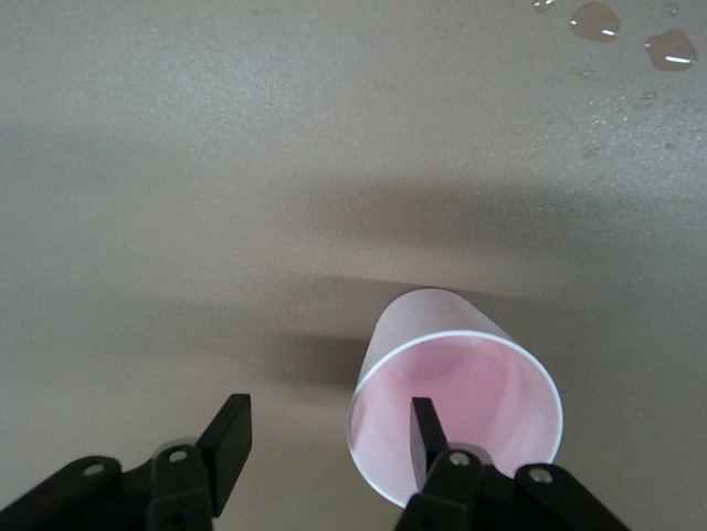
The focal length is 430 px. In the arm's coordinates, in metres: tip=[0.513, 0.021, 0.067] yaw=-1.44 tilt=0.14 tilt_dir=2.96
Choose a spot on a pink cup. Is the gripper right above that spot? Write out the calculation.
Pink cup: at (435, 349)
Spot straight below the gripper: (344, 352)
Error right in the image ≈ 0.050 m
Error up in the image ≈ 0.000 m
Image right, in the arm's axes = (cos(yaw), sin(yaw)) = (cos(-1.44), sin(-1.44)) = (0.130, -0.991)
Image up, in the arm's axes = (-sin(yaw), cos(yaw)) = (0.991, 0.130)
Move = error right × image right + error up × image up = 0.050 × (0.130, -0.991) + 0.000 × (0.991, 0.130) = (0.007, -0.050) m
Goal = tip + move = (0.513, 0.021) + (0.007, -0.050) = (0.520, -0.029) m
Distance to move = √(0.007² + (-0.050)²) = 0.050 m
Lined up (within 0.02 m)? 0.050 ≥ 0.02, so no
